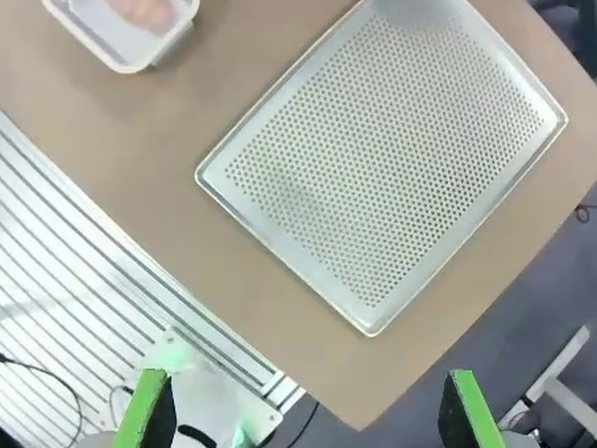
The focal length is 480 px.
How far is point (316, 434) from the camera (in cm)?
159.2
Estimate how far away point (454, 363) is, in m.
1.574
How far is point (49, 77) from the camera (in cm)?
53.5
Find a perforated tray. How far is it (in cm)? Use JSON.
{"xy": [378, 153], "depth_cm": 57.5}
